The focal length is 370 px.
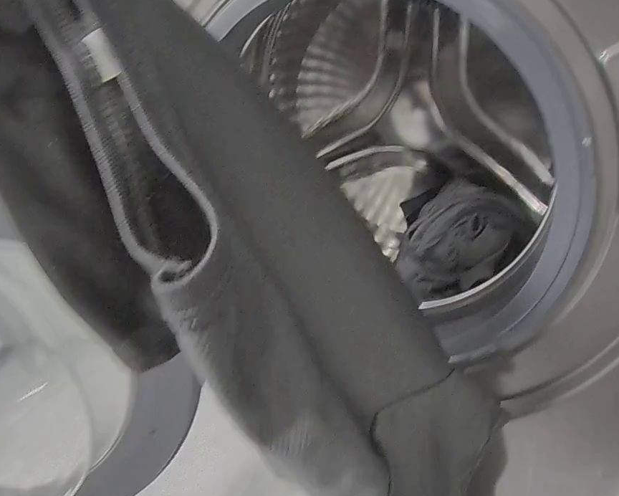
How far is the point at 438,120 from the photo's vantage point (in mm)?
491

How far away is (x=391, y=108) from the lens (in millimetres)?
512

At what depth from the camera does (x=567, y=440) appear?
273 millimetres

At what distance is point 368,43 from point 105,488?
0.650m

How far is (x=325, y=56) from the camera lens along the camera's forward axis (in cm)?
51.9

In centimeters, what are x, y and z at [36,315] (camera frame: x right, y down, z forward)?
(-24.7, 5.0, 27.9)

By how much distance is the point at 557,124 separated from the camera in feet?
0.643

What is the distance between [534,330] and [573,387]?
0.064 m

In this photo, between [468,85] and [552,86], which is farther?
[468,85]

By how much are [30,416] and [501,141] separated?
64.2cm

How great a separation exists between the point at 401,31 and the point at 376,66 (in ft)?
0.182

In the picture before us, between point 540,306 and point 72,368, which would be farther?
point 72,368

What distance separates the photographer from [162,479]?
671 millimetres

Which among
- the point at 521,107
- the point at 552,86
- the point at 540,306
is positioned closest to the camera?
the point at 552,86

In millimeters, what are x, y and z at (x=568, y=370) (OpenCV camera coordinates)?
(204, 82, 253)

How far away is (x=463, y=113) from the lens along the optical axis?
0.472 metres

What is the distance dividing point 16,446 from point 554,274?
534 mm

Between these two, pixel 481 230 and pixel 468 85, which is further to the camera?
pixel 468 85

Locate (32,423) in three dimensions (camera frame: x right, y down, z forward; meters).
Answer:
(-0.295, 0.175, 0.297)

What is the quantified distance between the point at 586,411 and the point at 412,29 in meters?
0.450

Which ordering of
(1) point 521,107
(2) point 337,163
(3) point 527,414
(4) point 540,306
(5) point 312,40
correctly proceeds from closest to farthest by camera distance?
(4) point 540,306
(3) point 527,414
(1) point 521,107
(5) point 312,40
(2) point 337,163

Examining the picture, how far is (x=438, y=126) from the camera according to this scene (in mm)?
495

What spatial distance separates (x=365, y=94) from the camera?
0.516 metres
